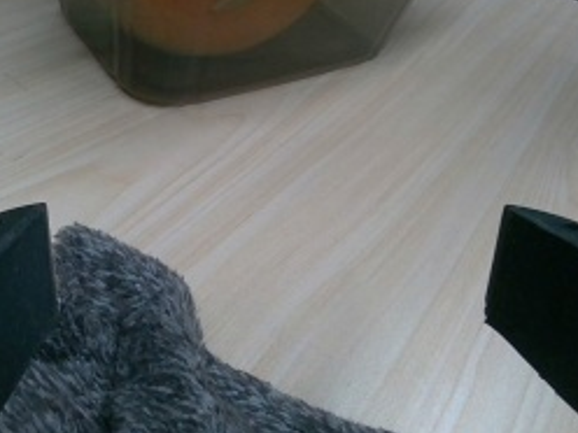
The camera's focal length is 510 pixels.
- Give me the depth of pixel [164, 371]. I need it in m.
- That's 0.131m.
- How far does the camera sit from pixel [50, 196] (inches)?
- Approximately 7.9in.
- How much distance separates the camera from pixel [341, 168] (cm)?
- It's roughly 26.7cm from the lens.
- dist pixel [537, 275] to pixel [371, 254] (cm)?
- They're about 15.5cm apart.
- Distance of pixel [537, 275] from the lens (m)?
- Somewhere near 0.078m.
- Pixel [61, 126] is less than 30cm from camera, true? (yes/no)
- Yes
